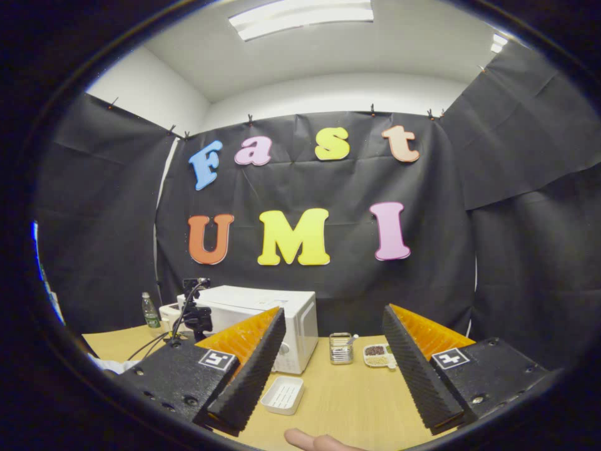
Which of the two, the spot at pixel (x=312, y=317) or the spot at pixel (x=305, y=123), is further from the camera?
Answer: the spot at pixel (x=305, y=123)
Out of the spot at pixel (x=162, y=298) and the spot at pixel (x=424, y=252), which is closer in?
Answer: the spot at pixel (x=424, y=252)
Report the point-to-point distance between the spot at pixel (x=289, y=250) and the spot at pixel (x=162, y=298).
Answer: 87.9 centimeters
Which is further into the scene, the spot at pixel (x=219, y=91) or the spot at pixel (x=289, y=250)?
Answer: the spot at pixel (x=219, y=91)
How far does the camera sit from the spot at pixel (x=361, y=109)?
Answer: 107.6 centimeters
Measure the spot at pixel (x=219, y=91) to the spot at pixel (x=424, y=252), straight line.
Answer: 274.1 centimeters
